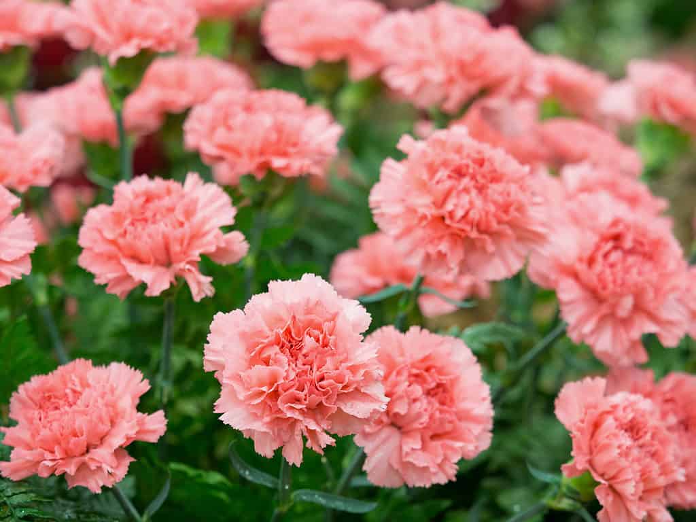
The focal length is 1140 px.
gripper aperture needed for the green stem at column 124, row 147 (centimetres)? Answer: Maybe 0.6 centimeters.
How wide does the hand have to open to take the green leaf at column 334, row 501 (centimetres)? Answer: Approximately 0.6 centimeters.
How wide does the hand have to open to take the pink carnation at column 295, row 368 (centimetres)? Answer: Probably around 6.6 centimeters.
How far does the camera sit from the pink carnation at column 295, row 368 (centimetres)? Answer: The depth is 41.6 centimeters.
